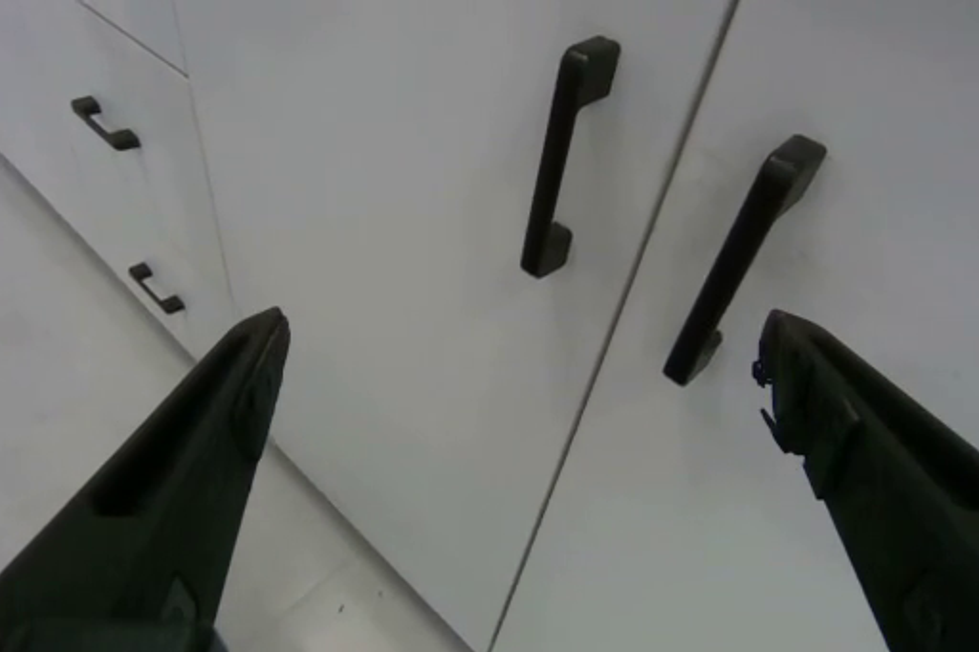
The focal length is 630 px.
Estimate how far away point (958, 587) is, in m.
0.069
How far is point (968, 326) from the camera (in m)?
0.165
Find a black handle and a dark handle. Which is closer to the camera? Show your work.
Black handle: at (792, 163), depth ≈ 15.7 cm
Dark handle: at (173, 304), depth ≈ 76.7 cm
Comparison: 15.7 < 76.7
Closer: black handle
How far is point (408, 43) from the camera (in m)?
0.277
